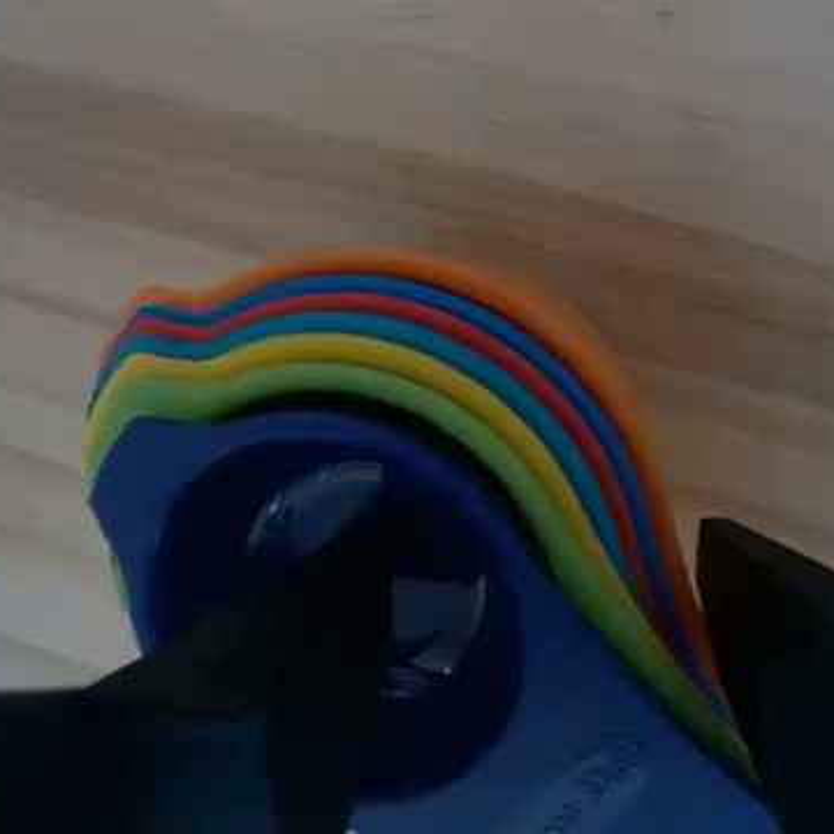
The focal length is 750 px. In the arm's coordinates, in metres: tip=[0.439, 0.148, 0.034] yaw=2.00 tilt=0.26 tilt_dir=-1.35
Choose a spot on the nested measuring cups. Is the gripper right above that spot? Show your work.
Nested measuring cups: at (422, 533)
Going straight down, the gripper lands at: (563, 554)
Gap right in the image: about -0.016 m
Gap up in the image: about 0.009 m
Image right, in the arm's axes = (cos(yaw), sin(yaw)) = (cos(2.00), sin(2.00)) = (-0.416, 0.909)
Image up, in the arm's axes = (-sin(yaw), cos(yaw)) = (-0.909, -0.416)
Move = gap right * image right + gap up * image up = -0.016 * (-0.416, 0.909) + 0.009 * (-0.909, -0.416) = (-0.002, -0.018) m
Goal = tip + move = (0.439, 0.148) + (-0.002, -0.018) = (0.437, 0.130) m
Length of the move = sqrt((-0.002)^2 + (-0.018)^2) = 0.018 m
Lined up (within 0.02 m)? 0.018 < 0.02, so yes
